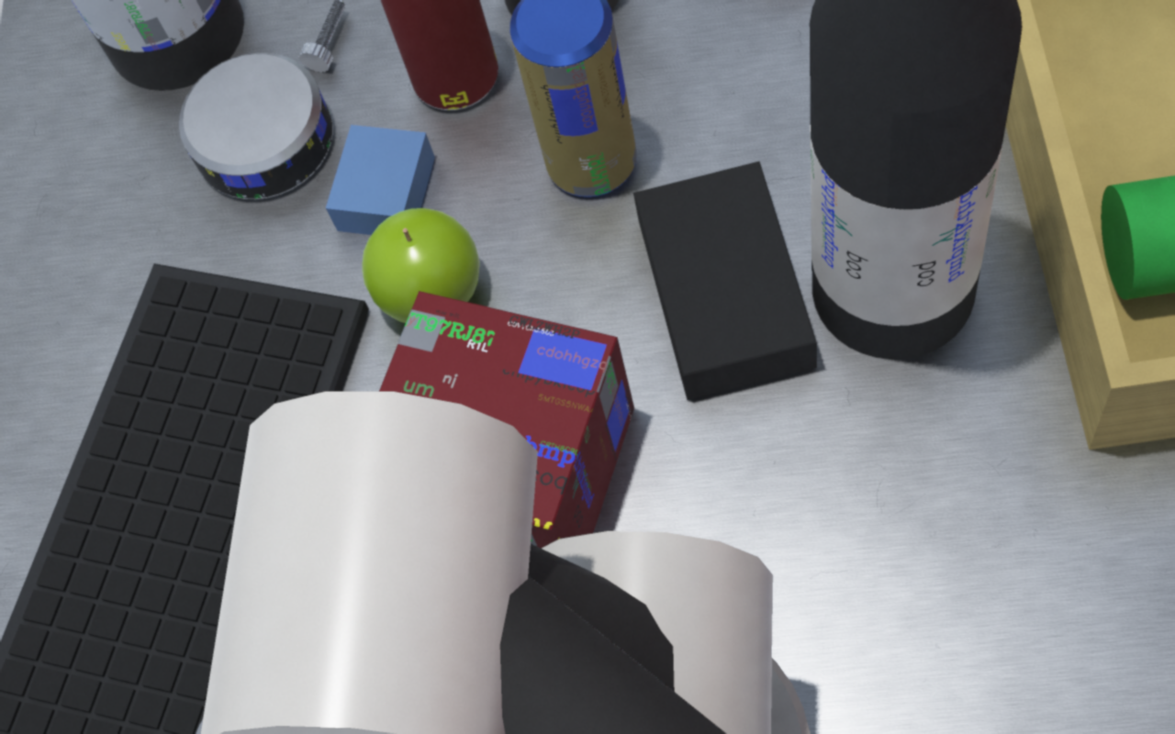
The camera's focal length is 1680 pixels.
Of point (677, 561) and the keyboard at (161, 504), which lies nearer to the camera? point (677, 561)
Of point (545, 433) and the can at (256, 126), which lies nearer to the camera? point (545, 433)
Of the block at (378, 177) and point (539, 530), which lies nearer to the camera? point (539, 530)
